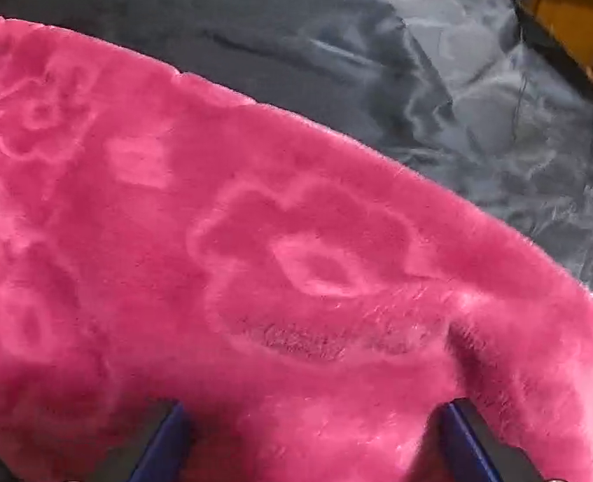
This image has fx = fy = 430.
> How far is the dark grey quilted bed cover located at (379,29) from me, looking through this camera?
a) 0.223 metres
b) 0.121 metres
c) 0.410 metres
a
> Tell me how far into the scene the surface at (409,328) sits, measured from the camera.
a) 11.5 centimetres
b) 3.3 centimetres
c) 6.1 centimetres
a
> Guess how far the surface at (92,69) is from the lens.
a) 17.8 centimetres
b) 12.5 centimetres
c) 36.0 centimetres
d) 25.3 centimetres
a
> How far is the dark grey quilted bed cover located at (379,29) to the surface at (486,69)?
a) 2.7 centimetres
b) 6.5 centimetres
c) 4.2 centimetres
b
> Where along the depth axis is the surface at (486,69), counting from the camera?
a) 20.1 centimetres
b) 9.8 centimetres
a
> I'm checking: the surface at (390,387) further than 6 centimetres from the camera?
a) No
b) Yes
b
